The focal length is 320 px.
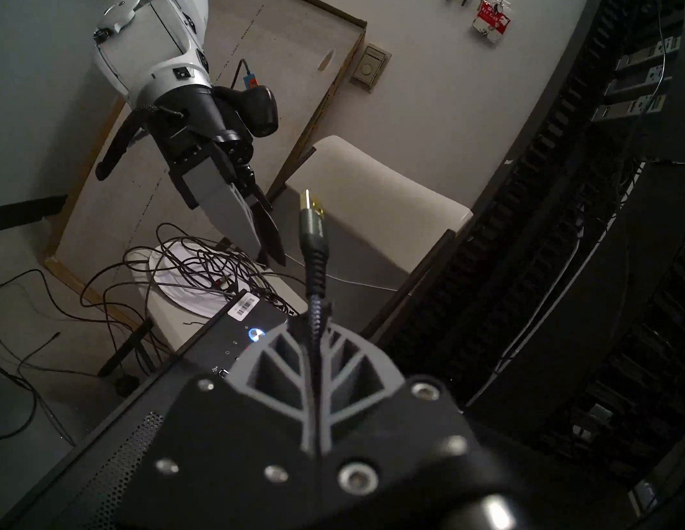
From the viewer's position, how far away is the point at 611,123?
2.279 ft

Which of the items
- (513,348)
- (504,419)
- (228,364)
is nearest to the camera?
(228,364)

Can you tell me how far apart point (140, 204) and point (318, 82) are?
2.302 feet

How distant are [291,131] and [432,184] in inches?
19.70

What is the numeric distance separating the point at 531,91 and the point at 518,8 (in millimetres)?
280

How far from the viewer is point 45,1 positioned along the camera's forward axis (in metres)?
0.57

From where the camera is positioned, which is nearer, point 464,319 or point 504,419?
point 504,419

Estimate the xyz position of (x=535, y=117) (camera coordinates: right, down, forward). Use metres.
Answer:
(0.607, -0.446, 0.902)

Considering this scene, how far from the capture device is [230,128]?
248 mm

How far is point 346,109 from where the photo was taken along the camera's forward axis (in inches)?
39.63

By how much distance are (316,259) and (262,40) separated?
1049mm

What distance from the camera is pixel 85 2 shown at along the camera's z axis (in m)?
0.71

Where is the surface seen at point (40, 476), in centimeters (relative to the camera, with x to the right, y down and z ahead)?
(-61.6, 46.5, 47.0)

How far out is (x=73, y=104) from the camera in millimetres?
935

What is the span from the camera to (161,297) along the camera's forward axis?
560 millimetres

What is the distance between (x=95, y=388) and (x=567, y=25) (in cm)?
182.6

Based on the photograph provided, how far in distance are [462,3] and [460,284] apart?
91.1 cm

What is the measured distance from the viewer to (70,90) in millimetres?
888

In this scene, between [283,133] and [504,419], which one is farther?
[283,133]

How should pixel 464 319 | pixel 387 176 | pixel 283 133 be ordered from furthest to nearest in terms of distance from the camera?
pixel 464 319 → pixel 283 133 → pixel 387 176

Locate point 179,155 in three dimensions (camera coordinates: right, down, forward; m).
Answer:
(-0.112, -0.076, 0.200)

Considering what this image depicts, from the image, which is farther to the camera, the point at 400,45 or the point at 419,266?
the point at 400,45

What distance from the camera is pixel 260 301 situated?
1.087ft
